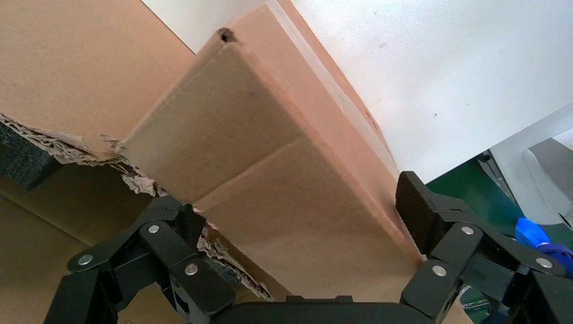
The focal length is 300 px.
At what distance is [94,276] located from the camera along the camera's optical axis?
0.277 ft

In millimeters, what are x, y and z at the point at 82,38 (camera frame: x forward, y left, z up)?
(183, 128, 80)

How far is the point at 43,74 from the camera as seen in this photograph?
14.6 cm

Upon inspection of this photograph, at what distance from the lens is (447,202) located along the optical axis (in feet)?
0.411

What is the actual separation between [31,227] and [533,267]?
1.642 ft

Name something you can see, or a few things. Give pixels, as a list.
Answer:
- small box [270,155]

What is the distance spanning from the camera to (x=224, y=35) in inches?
3.02

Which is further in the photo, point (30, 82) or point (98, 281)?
point (30, 82)

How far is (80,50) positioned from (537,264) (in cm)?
24.2

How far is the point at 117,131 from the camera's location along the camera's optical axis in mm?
161

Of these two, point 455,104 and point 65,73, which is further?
point 455,104

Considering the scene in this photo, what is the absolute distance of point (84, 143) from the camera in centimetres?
13.8

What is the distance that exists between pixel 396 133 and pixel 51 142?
30.4cm

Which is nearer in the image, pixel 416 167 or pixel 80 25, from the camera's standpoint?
pixel 80 25

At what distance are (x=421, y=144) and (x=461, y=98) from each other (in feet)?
0.206

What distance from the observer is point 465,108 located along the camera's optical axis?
30.9 centimetres

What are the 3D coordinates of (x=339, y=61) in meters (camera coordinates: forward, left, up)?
(0.282, -0.050, 0.101)

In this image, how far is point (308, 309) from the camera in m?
0.071
